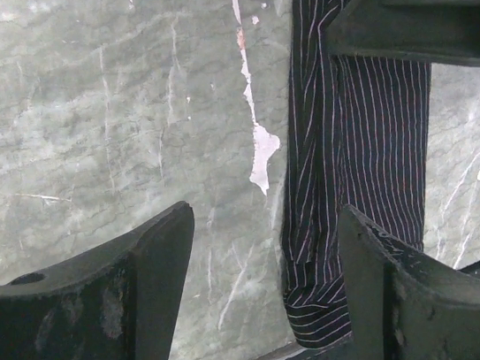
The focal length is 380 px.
> Could you work out how far sideways the hand must move to line up with the striped cloth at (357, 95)? No need to be exact.
2 inches right
> Is the striped cloth beyond where the jaws end up after a 2 inches advance along their pointing direction? Reply YES or NO.
YES
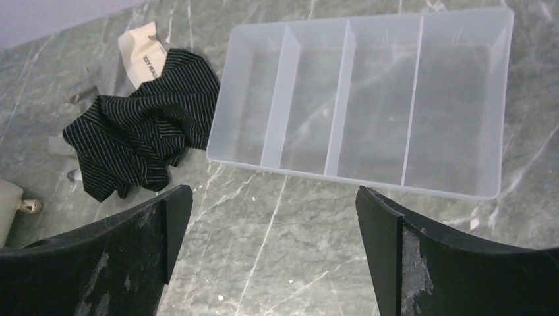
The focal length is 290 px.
> Could you work out how far sideways the hand must move to line up with the striped cloth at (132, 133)? No need to be exact.
8 inches left
> Is the striped cloth beyond where the jaws end up after a 6 inches advance along their pointing direction? Reply YES or NO.
YES
